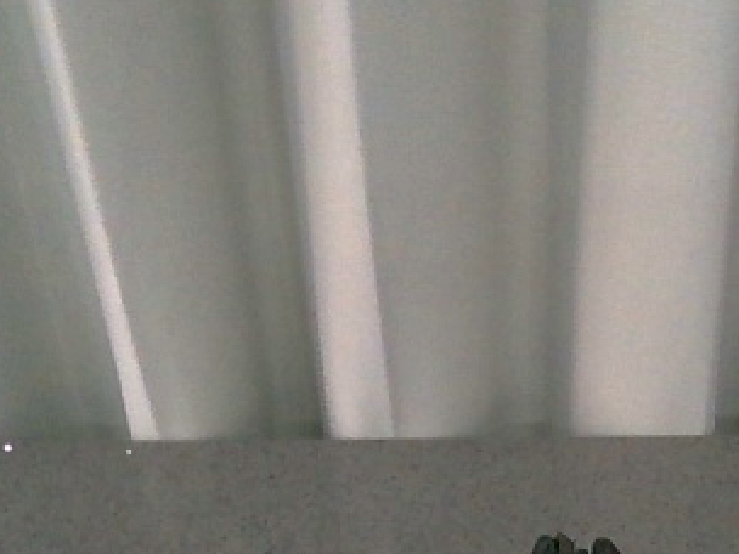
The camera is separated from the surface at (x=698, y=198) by 53 centimetres.
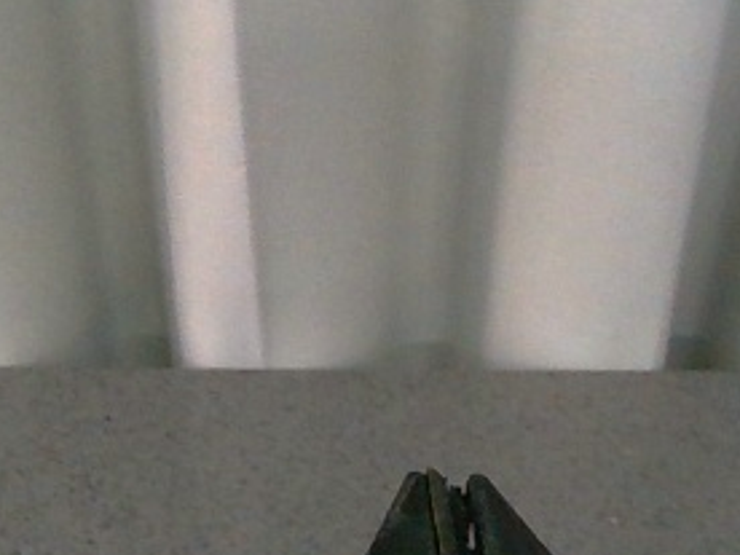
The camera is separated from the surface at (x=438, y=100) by 52 centimetres.
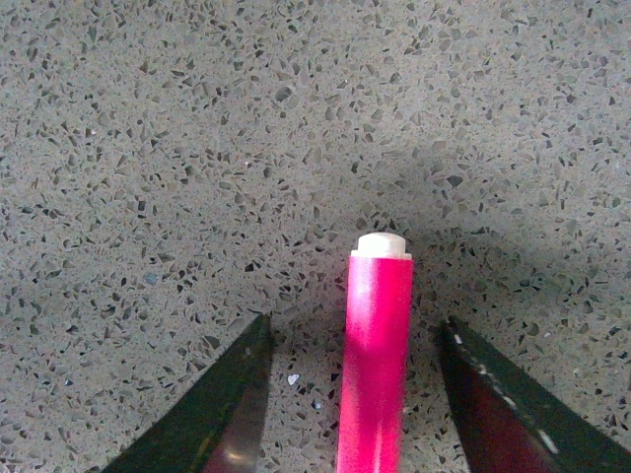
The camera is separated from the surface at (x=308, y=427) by 10 centimetres.
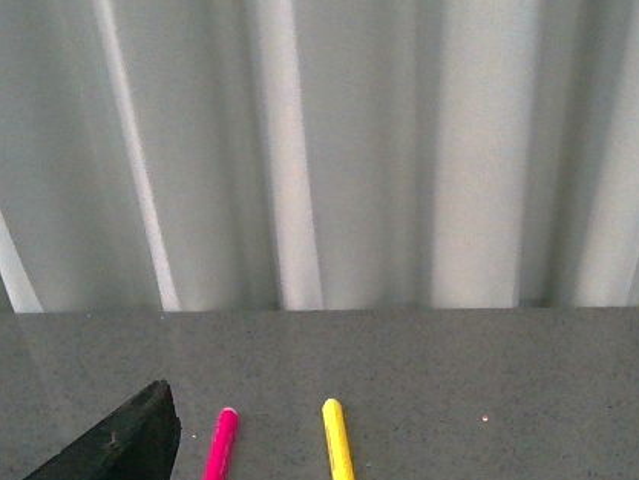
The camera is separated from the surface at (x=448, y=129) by 56 centimetres.
